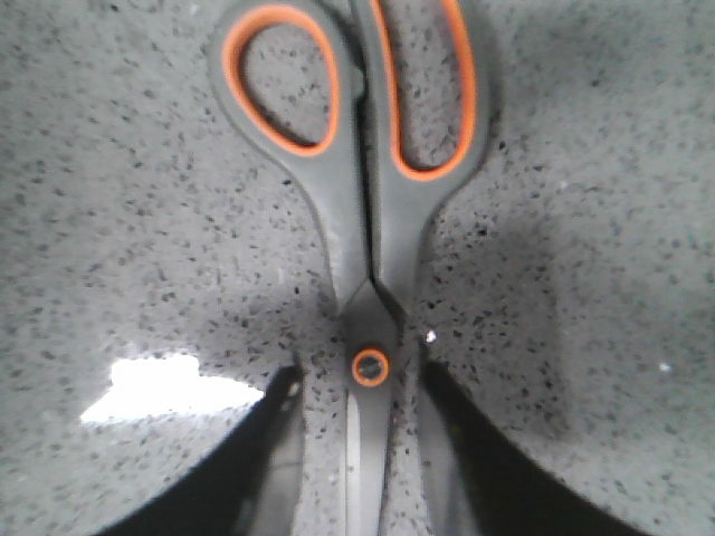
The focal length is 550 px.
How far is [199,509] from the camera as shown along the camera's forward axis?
0.07 m

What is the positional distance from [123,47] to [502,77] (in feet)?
0.37

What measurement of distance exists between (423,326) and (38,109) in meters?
0.13

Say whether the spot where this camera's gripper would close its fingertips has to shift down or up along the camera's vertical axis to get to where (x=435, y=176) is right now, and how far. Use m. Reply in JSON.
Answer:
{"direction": "up", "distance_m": 0.054}

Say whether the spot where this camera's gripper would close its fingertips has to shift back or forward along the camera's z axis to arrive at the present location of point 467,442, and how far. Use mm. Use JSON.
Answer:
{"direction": "back", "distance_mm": 34}

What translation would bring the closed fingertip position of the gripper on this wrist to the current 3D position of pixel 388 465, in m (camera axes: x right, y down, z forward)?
(0.007, 0.030, 0.044)

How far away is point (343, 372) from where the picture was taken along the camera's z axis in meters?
0.16

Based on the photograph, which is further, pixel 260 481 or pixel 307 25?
pixel 307 25

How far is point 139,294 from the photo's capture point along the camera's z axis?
0.534ft

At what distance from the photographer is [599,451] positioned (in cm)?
16.7

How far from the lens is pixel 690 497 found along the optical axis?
6.59 inches

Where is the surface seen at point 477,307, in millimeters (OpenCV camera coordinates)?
(35, 15, 165)

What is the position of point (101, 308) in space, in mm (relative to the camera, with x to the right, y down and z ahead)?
(-77, 15, 162)

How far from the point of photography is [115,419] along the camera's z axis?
0.16 meters

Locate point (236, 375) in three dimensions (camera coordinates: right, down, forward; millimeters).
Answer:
(-37, 36, 164)

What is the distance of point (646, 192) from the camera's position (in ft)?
0.55

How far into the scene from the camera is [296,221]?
0.537ft

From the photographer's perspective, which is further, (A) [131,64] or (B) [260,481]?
(A) [131,64]

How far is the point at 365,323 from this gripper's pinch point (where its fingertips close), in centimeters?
4.1

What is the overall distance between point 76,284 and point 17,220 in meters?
0.03

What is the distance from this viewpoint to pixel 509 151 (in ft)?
0.54

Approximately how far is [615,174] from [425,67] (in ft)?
0.21

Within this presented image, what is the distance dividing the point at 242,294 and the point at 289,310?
0.01 meters

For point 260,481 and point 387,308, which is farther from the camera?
point 387,308
